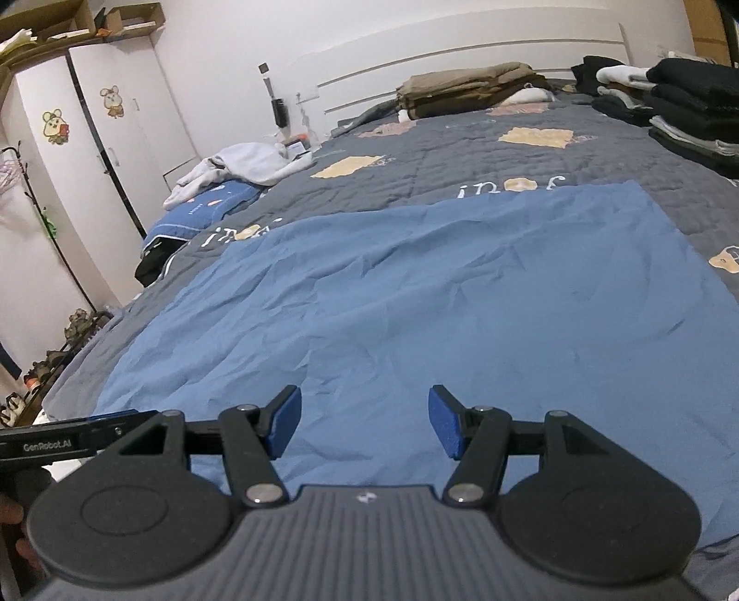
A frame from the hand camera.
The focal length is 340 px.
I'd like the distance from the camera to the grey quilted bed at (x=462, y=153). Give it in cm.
The depth is 72.1 cm.
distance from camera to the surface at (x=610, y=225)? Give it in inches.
Around 13.0 in.
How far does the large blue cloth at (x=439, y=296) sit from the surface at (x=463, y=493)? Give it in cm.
Close to 26.4 cm.
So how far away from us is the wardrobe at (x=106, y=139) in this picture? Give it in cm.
Depth: 139.0 cm.
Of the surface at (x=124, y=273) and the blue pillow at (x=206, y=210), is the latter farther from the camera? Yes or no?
No
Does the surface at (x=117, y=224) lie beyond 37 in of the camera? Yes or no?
Yes
